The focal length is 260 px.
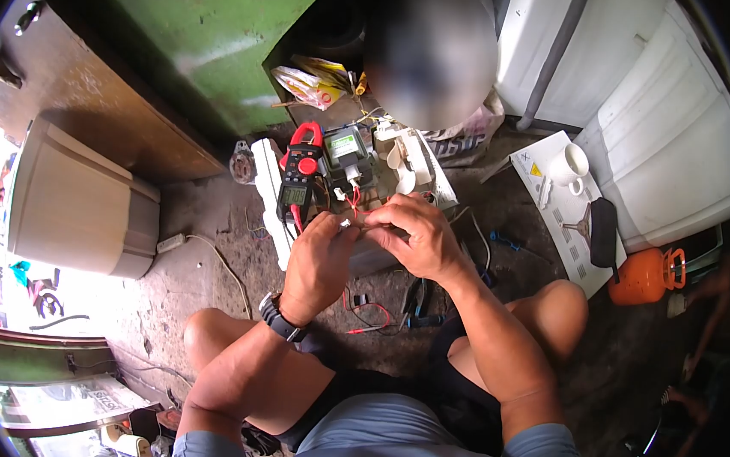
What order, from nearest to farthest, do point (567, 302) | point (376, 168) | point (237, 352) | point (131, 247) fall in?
1. point (237, 352)
2. point (567, 302)
3. point (376, 168)
4. point (131, 247)

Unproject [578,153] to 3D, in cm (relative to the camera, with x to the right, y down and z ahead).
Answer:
(56.0, -19.0, 49.7)

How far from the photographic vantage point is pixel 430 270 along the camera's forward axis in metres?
0.317

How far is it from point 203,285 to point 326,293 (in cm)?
82.7

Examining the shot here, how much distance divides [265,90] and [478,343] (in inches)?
31.11

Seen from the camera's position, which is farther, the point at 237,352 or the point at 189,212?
the point at 189,212

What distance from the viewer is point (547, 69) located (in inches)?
17.55

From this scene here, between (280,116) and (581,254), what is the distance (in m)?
0.992

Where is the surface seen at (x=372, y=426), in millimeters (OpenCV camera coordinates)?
(15, 293, 310)

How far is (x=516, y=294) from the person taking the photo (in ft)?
2.445

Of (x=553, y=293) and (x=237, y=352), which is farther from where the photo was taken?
(x=553, y=293)

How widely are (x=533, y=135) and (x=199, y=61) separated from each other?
1174 mm

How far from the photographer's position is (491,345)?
296 mm

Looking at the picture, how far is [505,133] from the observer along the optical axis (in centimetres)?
84.2

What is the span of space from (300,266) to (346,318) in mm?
547

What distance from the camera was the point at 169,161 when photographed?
0.801 m

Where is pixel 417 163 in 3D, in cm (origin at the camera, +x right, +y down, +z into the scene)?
(8.9, -10.9, 42.8)

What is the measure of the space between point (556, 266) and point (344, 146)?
2.722ft

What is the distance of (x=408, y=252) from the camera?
1.050 ft

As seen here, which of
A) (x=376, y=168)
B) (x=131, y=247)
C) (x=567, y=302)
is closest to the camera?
(x=567, y=302)

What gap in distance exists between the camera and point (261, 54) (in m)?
0.516

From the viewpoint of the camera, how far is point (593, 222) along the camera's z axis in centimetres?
51.9

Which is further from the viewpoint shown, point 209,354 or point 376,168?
point 376,168
